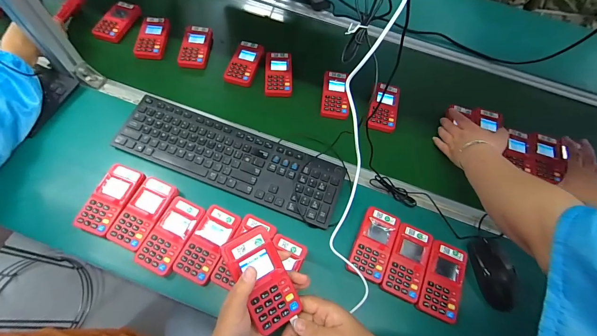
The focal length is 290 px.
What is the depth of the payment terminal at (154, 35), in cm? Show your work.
Endpoints: (157, 17), (146, 59)
True size ≈ 10.7 cm
Size in the image = √((157 - 146)² + (59 - 17)²) = 43 px
Distance from the camera = focal length · true size / size in the image = 290 · 10.7 / 43 = 72.2 cm
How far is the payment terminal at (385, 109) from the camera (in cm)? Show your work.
Endpoints: (390, 85), (380, 131)
True size ≈ 10.7 cm
Size in the image = √((390 - 380)² + (131 - 85)²) = 47 px
Distance from the camera = focal length · true size / size in the image = 290 · 10.7 / 47 = 66.0 cm
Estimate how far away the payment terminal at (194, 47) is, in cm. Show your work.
Endpoints: (200, 26), (189, 68)
True size ≈ 10.3 cm
Size in the image = √((200 - 189)² + (68 - 26)²) = 43 px
Distance from the camera = focal length · true size / size in the image = 290 · 10.3 / 43 = 69.5 cm
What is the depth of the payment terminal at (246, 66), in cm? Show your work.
Endpoints: (252, 42), (235, 84)
True size ≈ 10.6 cm
Size in the image = √((252 - 235)² + (84 - 42)²) = 45 px
Distance from the camera = focal length · true size / size in the image = 290 · 10.6 / 45 = 68.3 cm
